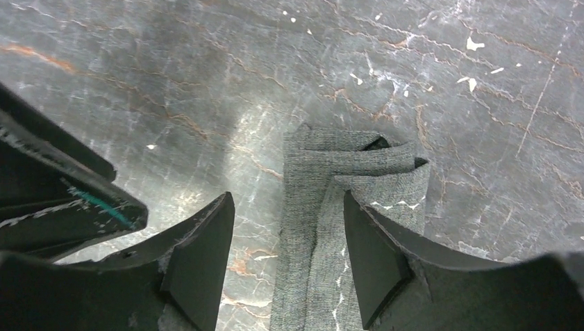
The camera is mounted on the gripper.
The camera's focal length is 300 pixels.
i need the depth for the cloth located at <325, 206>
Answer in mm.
approx. 184 millimetres
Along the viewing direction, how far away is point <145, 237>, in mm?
approx. 217 millimetres
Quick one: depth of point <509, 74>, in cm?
approx. 19.2 centimetres
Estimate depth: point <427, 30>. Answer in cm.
approx. 19.4 centimetres
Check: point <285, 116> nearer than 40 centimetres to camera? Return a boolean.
true
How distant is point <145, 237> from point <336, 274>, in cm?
approx. 13.9 centimetres
